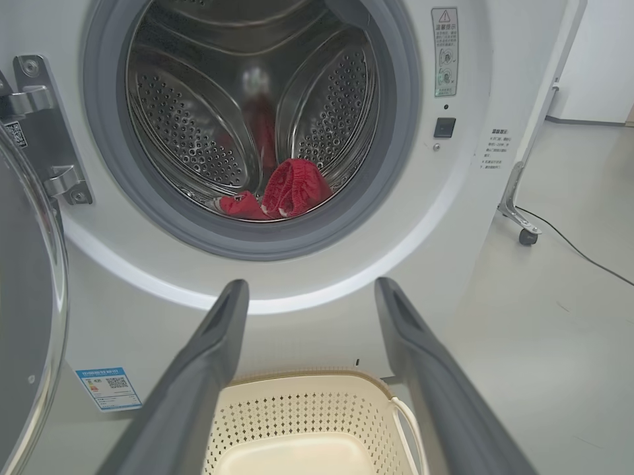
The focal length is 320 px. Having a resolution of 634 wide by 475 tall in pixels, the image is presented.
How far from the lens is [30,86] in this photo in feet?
0.863

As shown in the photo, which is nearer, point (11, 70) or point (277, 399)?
point (11, 70)

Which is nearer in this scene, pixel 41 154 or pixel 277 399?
pixel 41 154

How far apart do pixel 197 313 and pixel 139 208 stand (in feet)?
0.514

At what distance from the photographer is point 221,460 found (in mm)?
451

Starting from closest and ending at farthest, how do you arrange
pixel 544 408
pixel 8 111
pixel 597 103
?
pixel 8 111, pixel 544 408, pixel 597 103

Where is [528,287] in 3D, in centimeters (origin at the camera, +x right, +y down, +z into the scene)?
(56.5, 13.5, 85.9)

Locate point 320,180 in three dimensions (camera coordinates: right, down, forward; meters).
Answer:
(0.005, -0.074, 0.421)

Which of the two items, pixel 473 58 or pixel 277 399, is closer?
pixel 473 58

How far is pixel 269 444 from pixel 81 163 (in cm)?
46.1

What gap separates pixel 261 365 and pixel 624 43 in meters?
3.281

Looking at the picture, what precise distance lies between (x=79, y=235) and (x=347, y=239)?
31.1cm

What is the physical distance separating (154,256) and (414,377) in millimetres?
378

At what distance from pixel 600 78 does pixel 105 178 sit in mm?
3275

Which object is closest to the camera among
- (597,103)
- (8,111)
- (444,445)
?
(444,445)

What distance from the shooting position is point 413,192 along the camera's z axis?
1.299 ft

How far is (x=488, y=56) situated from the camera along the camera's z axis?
0.311m

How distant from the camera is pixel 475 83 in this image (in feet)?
1.081

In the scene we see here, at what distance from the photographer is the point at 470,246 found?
43.8cm

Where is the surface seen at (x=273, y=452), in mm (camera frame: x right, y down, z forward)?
(-67, 332, 474)

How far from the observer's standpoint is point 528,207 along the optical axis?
126.0 centimetres

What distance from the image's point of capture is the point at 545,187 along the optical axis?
1.434 meters

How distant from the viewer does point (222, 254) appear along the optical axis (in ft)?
1.304
